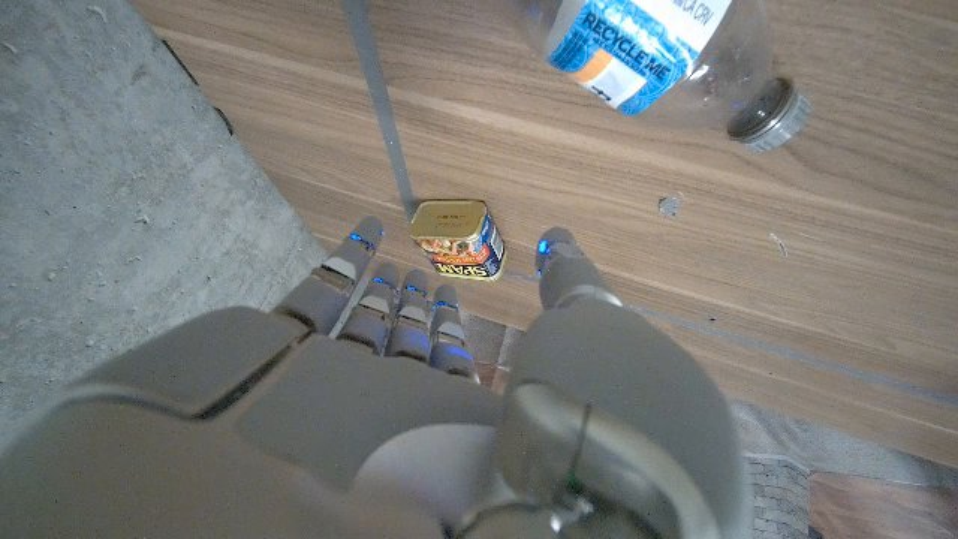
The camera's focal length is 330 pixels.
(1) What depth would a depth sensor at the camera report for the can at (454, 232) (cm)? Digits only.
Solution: 35.6
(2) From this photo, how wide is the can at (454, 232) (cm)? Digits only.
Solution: 10.1
